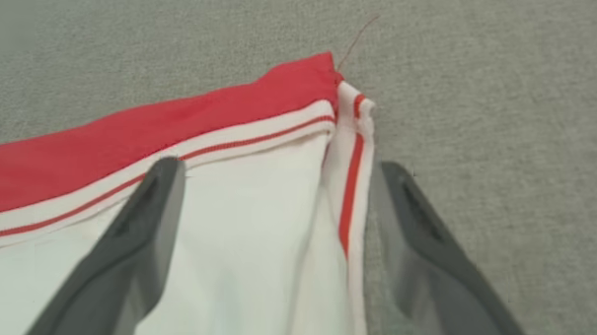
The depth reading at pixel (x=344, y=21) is 22.3 cm.
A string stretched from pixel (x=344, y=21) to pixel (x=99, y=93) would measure 12.3 cm.
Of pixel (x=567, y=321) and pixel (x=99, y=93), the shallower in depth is pixel (x=567, y=321).
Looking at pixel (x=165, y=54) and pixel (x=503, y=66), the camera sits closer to pixel (x=503, y=66).
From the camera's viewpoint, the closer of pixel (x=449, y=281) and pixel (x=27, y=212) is pixel (x=449, y=281).
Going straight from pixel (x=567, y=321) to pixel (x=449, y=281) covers 6.8 cm.
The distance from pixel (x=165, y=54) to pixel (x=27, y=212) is 10.1 cm.
